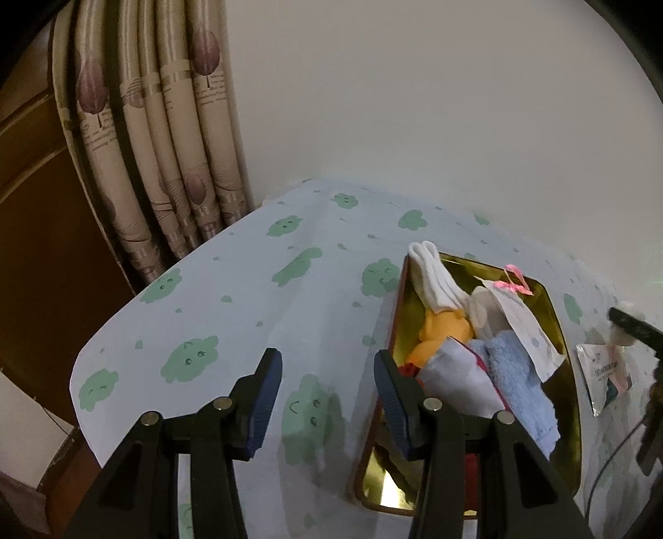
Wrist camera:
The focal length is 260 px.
- How much distance separates the camera from pixel 486,350? (Unit: cm) Just the number.
= 14.2
- please estimate depth for pixel 448,291
(Unit: cm) Just the number.
= 18.0
- Report the depth value at pixel 280,236. (Unit: cm) Just the number.
= 32.8
- How far is it from pixel 280,236 over to pixel 534,335? (Unit: cm) Just the number.
= 30.0
- Estimate the true distance between pixel 448,291 and pixel 486,350. (Unit: cm) Just the number.
= 5.6
